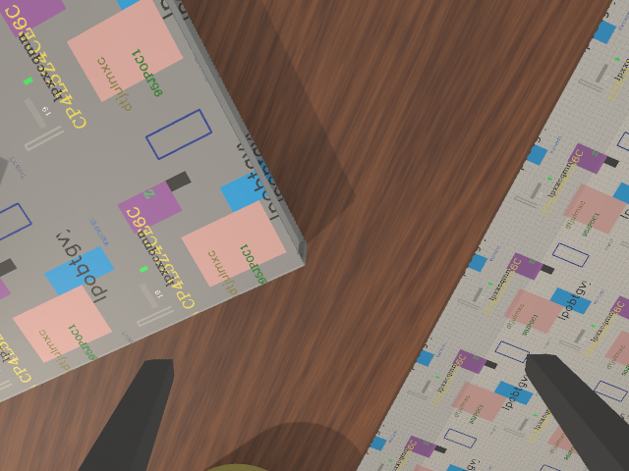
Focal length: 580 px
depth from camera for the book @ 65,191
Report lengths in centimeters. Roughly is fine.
approx. 19 cm
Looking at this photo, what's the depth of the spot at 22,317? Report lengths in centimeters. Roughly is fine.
approx. 20 cm
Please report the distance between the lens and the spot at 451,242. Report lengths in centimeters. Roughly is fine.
approx. 22 cm
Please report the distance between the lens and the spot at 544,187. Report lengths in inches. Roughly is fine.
approx. 44 in
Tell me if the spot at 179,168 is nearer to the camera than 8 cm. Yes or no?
no
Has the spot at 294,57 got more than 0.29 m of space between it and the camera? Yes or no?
no
